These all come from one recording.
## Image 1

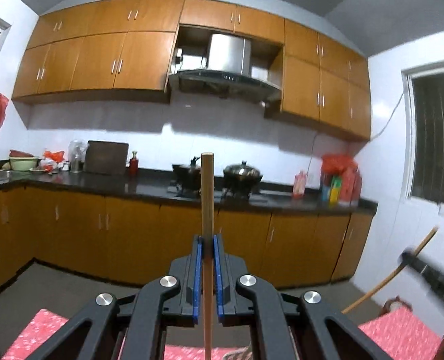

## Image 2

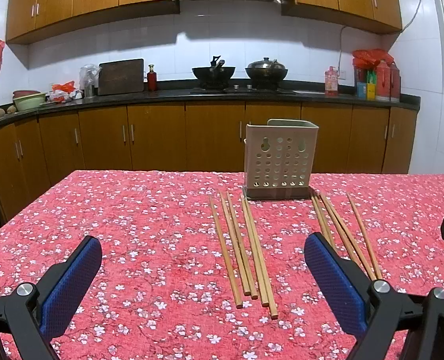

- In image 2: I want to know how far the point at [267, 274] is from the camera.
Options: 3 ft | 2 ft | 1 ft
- 1 ft
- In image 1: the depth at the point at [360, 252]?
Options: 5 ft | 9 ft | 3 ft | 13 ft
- 5 ft
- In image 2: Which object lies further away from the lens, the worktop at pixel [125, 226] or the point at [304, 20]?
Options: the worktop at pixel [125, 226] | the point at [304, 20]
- the point at [304, 20]
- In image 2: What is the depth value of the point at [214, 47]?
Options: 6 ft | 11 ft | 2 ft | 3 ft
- 6 ft
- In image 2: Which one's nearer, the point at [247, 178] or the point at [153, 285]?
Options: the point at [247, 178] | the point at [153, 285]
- the point at [153, 285]
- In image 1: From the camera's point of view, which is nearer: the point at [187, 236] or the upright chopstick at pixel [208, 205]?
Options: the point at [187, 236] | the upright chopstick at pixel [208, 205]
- the upright chopstick at pixel [208, 205]
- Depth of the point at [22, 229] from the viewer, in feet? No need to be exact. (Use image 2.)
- 1 ft
